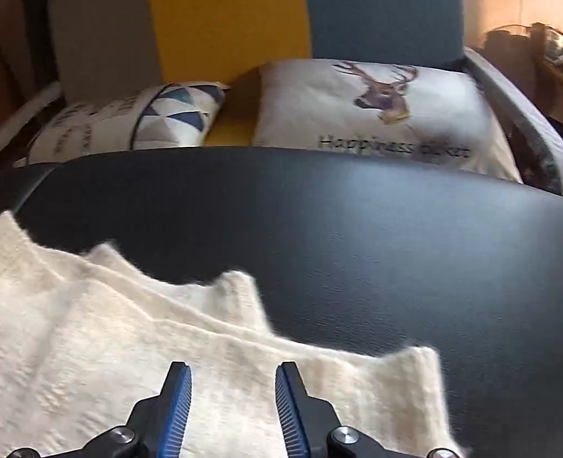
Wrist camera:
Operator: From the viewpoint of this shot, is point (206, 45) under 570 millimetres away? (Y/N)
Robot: N
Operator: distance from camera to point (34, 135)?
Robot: The camera sees point (34, 135) at a depth of 716 millimetres.
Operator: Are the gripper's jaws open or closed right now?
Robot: Open
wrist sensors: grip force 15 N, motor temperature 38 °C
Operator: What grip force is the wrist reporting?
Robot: The grip force reading is 15 N.
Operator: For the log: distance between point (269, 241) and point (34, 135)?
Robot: The 3D distance between point (269, 241) and point (34, 135) comes to 850 millimetres.
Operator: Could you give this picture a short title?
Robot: Pale fabric on a black tabletop
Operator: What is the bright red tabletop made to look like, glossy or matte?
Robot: The surface is black, not red.
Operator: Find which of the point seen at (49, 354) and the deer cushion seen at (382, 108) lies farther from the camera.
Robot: Comparing how far the point seen at (49, 354) and the deer cushion seen at (382, 108) are from the camera, the farther is the deer cushion.
